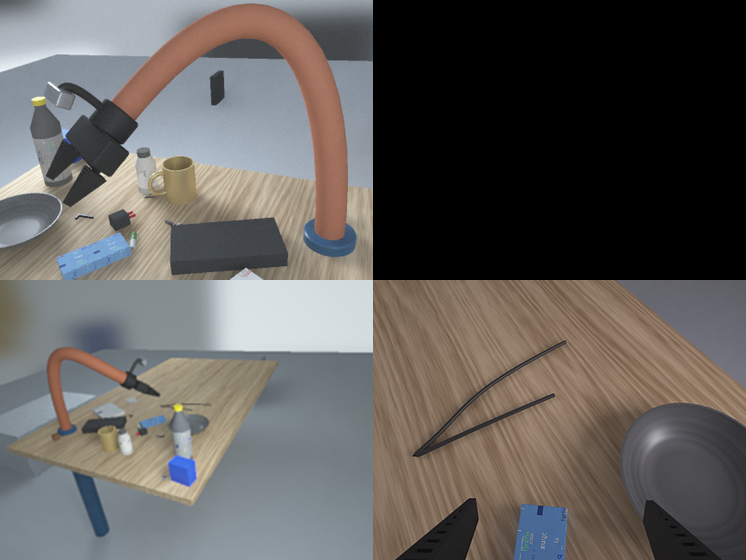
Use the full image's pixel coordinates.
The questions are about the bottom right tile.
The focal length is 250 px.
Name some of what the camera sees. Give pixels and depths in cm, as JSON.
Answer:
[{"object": "bowl", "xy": [691, 472], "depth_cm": 31.2}]

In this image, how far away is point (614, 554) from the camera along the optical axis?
0.265 metres

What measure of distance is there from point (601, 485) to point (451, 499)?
0.580 ft

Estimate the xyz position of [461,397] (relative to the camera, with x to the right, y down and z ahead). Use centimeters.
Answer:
(-14.2, -3.2, 35.9)

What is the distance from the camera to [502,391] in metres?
0.368

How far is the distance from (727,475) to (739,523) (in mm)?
59

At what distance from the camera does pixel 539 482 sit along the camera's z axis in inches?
11.86

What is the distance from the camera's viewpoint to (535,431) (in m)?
0.337

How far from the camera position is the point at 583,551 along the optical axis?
266 millimetres

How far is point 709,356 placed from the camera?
4.723 ft

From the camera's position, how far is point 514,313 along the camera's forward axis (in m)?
0.460

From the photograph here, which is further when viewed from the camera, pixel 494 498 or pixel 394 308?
pixel 394 308

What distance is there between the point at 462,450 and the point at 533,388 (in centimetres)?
13.2

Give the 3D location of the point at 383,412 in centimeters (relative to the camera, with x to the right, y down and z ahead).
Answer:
(-24.1, -1.1, 34.1)

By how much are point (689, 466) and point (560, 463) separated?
165mm

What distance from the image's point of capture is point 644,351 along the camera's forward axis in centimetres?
42.4

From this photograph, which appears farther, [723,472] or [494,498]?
[723,472]

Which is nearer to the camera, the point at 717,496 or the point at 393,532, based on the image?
the point at 393,532
